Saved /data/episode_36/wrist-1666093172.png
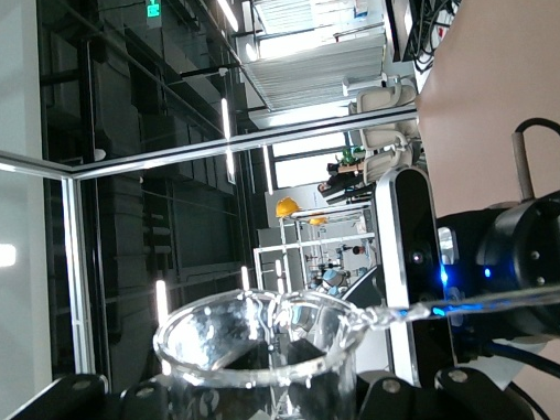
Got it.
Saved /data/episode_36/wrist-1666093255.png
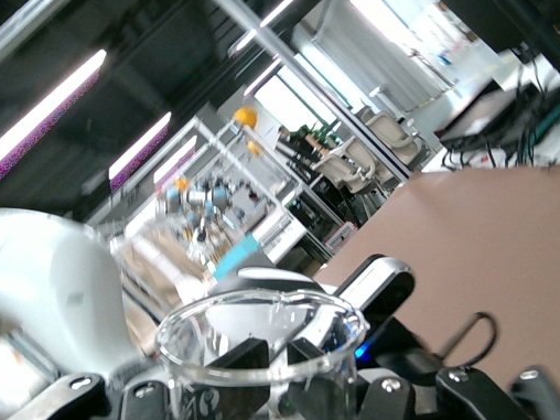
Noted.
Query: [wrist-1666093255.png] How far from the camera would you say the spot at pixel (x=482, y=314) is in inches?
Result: 21.1 in
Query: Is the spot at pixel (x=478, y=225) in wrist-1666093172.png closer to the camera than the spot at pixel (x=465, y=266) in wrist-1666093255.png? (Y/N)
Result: Y
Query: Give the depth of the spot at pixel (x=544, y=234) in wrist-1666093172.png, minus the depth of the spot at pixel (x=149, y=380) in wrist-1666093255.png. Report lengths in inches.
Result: 3.1 in
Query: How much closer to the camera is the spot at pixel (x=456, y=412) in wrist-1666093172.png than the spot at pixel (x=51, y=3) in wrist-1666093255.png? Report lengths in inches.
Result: 45.4 in
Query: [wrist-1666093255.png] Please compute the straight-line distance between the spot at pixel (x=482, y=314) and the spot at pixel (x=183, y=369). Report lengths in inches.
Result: 20.7 in
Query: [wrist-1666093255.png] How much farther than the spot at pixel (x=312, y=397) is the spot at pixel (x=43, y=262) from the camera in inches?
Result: 11.8 in
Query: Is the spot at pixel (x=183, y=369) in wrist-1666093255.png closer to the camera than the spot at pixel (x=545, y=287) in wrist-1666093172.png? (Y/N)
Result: Y
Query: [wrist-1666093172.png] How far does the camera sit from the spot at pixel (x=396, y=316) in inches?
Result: 6.5 in
